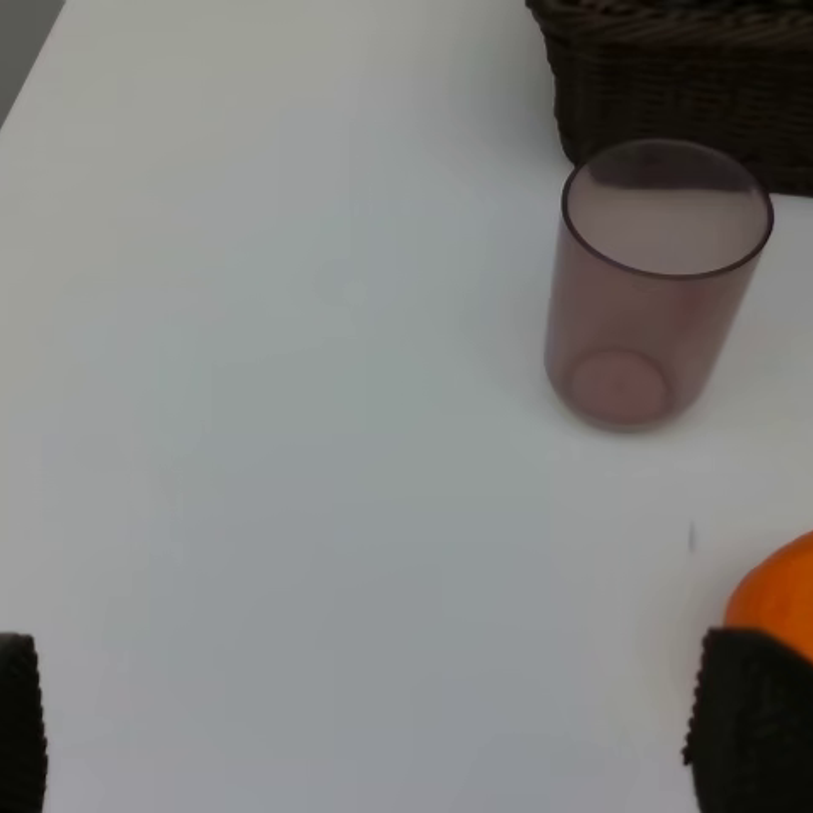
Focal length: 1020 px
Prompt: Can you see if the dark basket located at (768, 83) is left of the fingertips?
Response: no

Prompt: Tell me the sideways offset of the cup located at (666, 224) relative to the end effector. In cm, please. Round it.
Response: 11 cm right

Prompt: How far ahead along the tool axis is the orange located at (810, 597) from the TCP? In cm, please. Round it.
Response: approximately 14 cm

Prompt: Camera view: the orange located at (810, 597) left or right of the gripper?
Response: right

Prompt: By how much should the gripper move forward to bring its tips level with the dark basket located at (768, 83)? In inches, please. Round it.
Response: approximately 12 in

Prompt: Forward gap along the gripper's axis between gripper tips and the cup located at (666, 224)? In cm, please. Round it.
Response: approximately 26 cm

